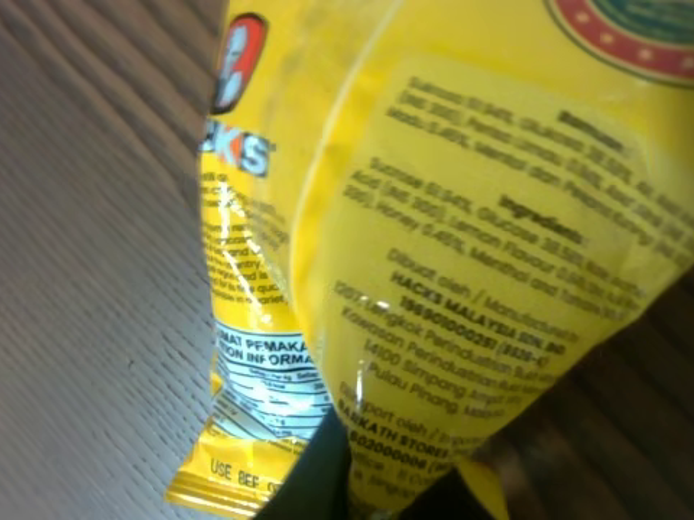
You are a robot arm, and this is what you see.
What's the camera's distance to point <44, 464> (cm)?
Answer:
16.6 centimetres.
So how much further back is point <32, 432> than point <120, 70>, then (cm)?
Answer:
2.6 centimetres.
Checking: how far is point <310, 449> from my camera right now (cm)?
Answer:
7.1 centimetres.
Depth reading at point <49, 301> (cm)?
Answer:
15.7 centimetres.
